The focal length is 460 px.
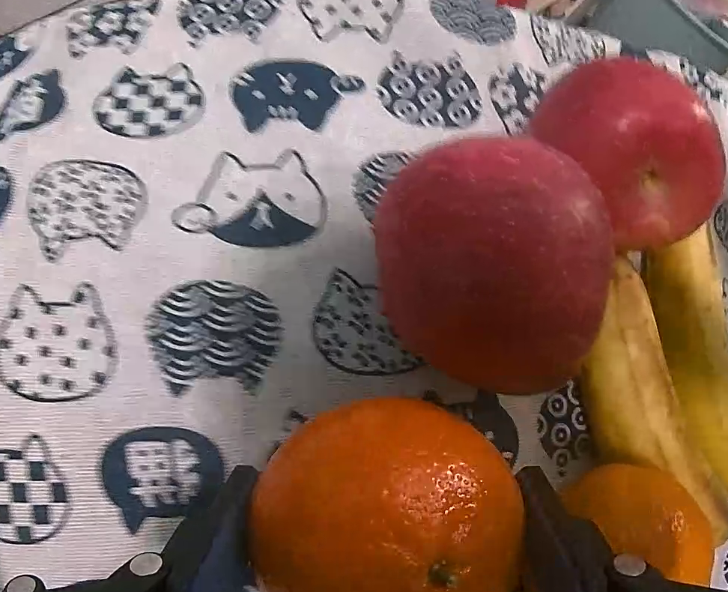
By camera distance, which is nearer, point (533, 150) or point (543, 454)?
point (533, 150)

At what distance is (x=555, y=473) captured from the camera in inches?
5.86

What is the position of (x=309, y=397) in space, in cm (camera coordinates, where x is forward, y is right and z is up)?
(13.6, -1.7, -3.0)

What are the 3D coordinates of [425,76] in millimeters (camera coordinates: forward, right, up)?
(168, 23, 88)

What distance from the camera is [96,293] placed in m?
0.124

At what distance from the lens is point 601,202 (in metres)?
0.098

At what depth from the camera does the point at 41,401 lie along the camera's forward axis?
0.363 feet

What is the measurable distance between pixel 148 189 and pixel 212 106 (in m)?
0.039

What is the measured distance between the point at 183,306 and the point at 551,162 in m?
0.108

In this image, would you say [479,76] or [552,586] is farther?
[479,76]

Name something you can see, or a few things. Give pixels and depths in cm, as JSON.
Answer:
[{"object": "worktop", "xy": [88, 268], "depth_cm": 12.5}]

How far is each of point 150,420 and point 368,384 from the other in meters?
0.068

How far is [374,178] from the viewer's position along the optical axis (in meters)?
0.159

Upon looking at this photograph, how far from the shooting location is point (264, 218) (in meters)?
0.147

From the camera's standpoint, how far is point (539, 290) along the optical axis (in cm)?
9.1

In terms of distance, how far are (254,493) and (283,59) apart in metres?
0.150

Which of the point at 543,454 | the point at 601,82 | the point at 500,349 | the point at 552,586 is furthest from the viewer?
the point at 543,454

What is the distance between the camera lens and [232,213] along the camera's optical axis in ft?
0.474
